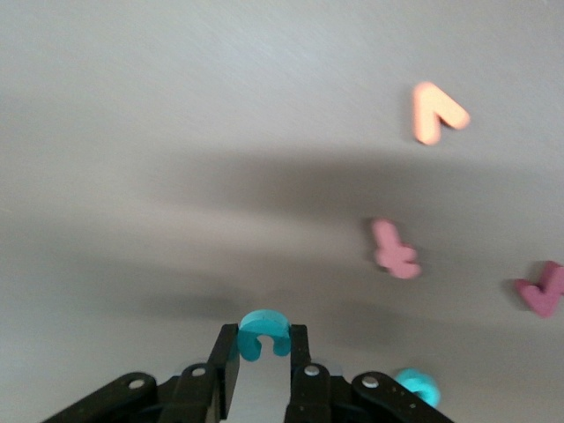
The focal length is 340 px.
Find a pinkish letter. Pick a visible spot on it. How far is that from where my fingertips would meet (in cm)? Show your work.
Where the fingertips would meet: at (263, 344), depth ≈ 16.4 cm
Pinkish letter: at (394, 250), depth ≈ 17.2 cm
Ahead = object depth − fingertip depth = 17.2 − 16.4 = 0.8 cm
Right of the fingertips ≈ 6.5 cm
Down from the fingertips ≈ -4.4 cm
Straight-line distance = √(ahead² + right² + down²) = √(0.8² + 6.5² + (-4.4)²) = 7.9 cm
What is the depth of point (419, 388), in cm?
19.3
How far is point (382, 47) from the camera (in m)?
0.151
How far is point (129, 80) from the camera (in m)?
0.162
